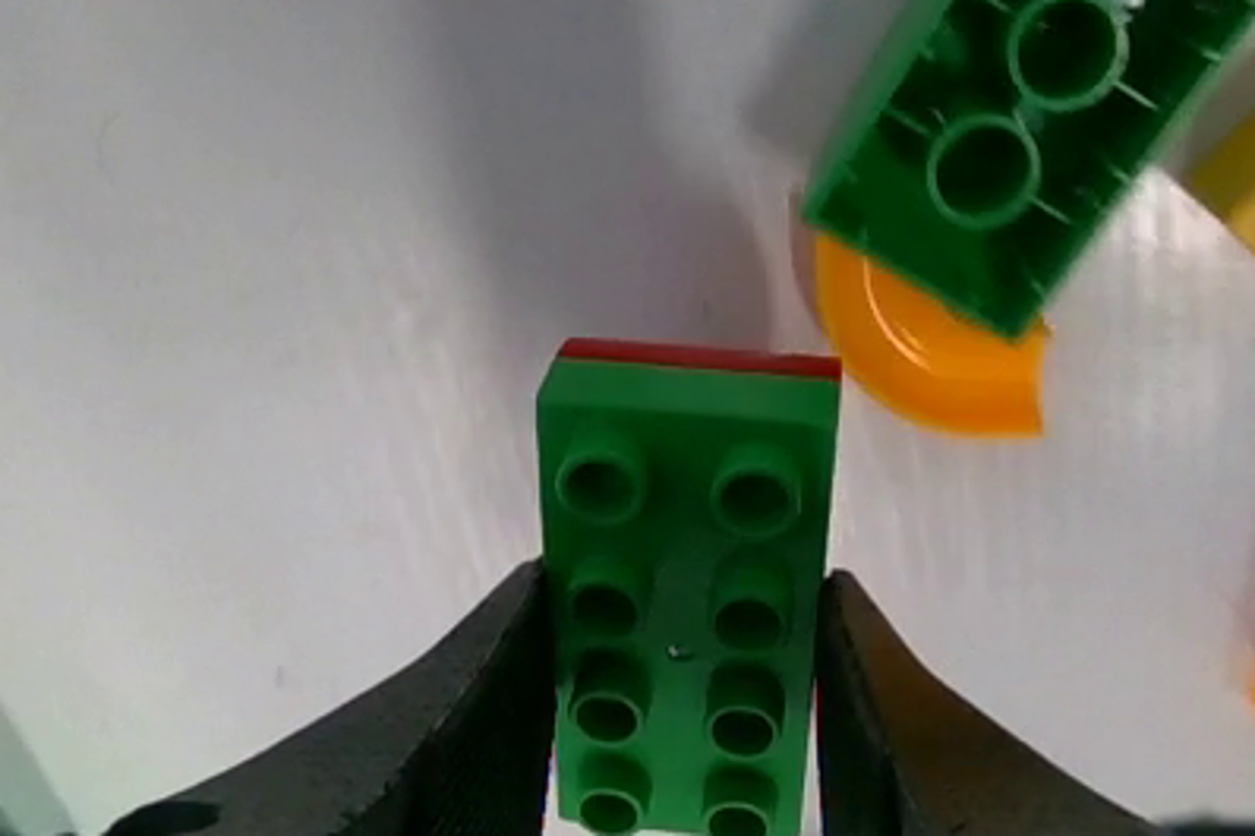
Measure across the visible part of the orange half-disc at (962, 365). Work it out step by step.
Actual size ≈ 3.5 cm
Edge pixels: (816, 308), (1042, 397)
Size in the image = sqrt((1042 - 816)^2 + (397 - 308)^2) = 243 px
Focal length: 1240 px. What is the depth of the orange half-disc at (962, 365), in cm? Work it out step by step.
Distance = focal length * actual size / size in the image = 1240 * 3.5 / 243 = 17.9 cm
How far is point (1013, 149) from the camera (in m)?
0.14
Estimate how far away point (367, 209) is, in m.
0.17
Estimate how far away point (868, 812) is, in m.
0.09
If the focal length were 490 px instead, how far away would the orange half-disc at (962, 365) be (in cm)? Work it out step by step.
Distance = focal length * actual size / size in the image = 490 * 3.5 / 243 = 7.1 cm
